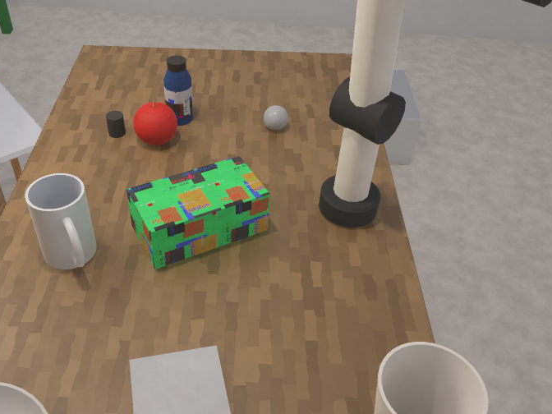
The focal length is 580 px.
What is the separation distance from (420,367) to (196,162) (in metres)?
0.47

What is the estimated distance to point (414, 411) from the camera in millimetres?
587

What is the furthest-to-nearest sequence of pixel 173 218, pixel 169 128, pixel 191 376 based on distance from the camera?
pixel 169 128 > pixel 173 218 > pixel 191 376

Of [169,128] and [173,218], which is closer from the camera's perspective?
[173,218]

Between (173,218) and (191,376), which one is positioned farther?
(173,218)

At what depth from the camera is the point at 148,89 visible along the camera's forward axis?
1.03m

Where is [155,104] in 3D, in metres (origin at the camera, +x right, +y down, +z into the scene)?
(-0.184, -0.157, 0.882)

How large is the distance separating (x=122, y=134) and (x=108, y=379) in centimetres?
43.9

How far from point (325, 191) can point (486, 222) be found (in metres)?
1.57

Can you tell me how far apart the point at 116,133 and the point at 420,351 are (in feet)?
1.94

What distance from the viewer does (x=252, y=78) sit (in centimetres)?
107.7

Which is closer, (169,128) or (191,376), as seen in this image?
(191,376)

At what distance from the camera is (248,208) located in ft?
2.42

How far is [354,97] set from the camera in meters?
0.69

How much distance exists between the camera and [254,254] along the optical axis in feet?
2.47

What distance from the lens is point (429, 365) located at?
54.8 centimetres

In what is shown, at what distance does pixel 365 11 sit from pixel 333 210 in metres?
0.27

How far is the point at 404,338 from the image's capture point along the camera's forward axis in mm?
672

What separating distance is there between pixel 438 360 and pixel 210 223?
31.4 centimetres

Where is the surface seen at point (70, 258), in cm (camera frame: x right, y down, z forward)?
(-25.3, 6.3, 70.1)

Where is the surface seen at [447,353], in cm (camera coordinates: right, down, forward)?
(15.3, 13.1, 53.2)

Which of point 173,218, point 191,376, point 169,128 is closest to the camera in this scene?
point 191,376

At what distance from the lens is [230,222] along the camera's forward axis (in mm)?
737
